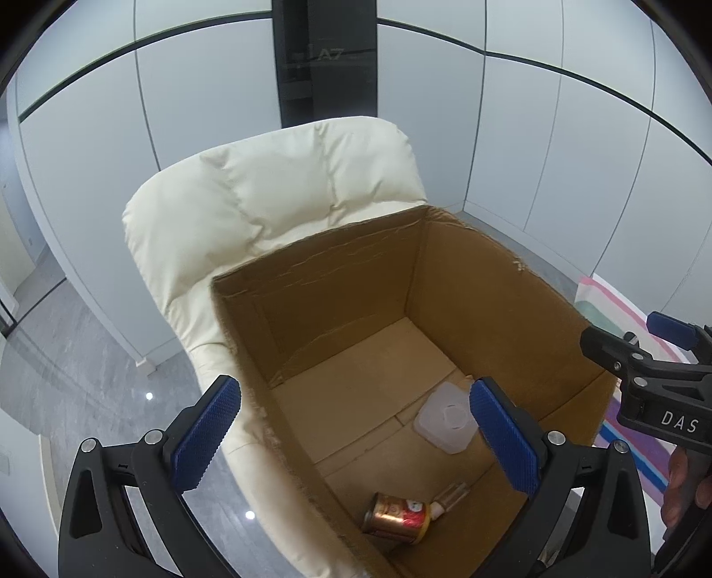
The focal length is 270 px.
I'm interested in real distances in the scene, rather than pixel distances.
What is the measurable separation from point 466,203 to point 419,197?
129.1 centimetres

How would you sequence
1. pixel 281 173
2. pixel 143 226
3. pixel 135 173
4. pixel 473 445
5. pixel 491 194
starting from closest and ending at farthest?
pixel 143 226 < pixel 473 445 < pixel 281 173 < pixel 135 173 < pixel 491 194

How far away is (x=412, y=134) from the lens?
3.247 ft

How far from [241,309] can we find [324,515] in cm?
21.0

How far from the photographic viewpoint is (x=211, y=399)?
0.083 metres

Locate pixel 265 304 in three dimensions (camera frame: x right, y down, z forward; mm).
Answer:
(-94, 4, 282)

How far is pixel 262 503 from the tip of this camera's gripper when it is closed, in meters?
0.173

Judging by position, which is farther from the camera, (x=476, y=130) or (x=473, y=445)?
(x=476, y=130)

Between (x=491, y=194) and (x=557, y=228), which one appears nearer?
(x=557, y=228)

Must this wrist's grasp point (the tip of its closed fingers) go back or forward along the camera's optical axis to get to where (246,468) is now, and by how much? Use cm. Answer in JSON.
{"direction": "forward", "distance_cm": 7.5}

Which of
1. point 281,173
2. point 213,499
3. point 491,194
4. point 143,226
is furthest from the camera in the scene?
point 491,194

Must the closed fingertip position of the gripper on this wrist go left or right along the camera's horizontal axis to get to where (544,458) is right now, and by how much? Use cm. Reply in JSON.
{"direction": "right", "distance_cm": 5.4}

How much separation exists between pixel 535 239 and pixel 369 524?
1550 mm

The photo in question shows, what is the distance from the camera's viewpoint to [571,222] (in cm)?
101.7

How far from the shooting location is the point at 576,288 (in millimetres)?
1106

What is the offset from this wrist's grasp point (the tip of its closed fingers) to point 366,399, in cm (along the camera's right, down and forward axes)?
(1.8, 10.6, 23.8)

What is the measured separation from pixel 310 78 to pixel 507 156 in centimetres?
109.9

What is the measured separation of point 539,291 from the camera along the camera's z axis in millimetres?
239

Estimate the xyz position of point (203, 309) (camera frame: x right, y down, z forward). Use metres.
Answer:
(-0.196, 0.012, 0.318)

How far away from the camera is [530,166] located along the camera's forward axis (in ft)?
3.504

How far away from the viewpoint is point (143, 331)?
754 millimetres

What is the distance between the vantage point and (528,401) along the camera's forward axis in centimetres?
29.6

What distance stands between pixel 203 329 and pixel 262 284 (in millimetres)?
129

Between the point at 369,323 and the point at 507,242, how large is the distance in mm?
1321

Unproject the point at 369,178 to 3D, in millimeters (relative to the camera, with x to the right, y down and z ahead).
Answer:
(26, -213, 443)

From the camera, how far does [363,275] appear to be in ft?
1.148

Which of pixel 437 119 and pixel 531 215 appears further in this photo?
pixel 531 215
